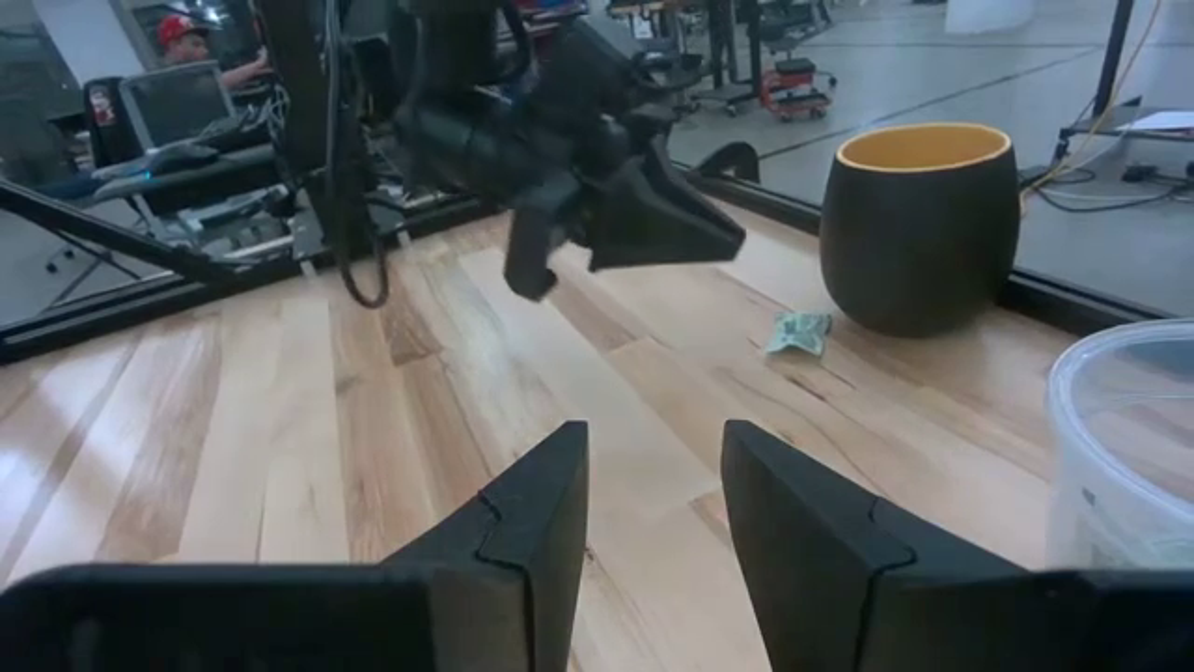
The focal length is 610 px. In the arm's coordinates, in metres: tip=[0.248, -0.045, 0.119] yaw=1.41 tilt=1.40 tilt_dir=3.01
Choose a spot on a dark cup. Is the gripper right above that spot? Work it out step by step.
Dark cup: at (922, 196)
Going straight down, the gripper lands: below the picture
Offset right in the picture ≈ 0.149 m
Offset up in the picture ≈ 0.216 m
Picture right, in the arm's axes = (cos(yaw), sin(yaw)) = (cos(1.41), sin(1.41)) = (0.160, 0.987)
Picture up, in the arm's axes = (-sin(yaw), cos(yaw)) = (-0.987, 0.160)
Move = offset right × picture right + offset up × picture up = 0.149 × (0.160, 0.987) + 0.216 × (-0.987, 0.160) = (-0.189, 0.182) m
New position = tip + move = (0.248, -0.045) + (-0.189, 0.182) = (0.059, 0.137) m
Distance to move = √((-0.189)² + 0.182²) = 0.262 m
Lined up (within 0.02 m)? 0.262 ≥ 0.02, so no
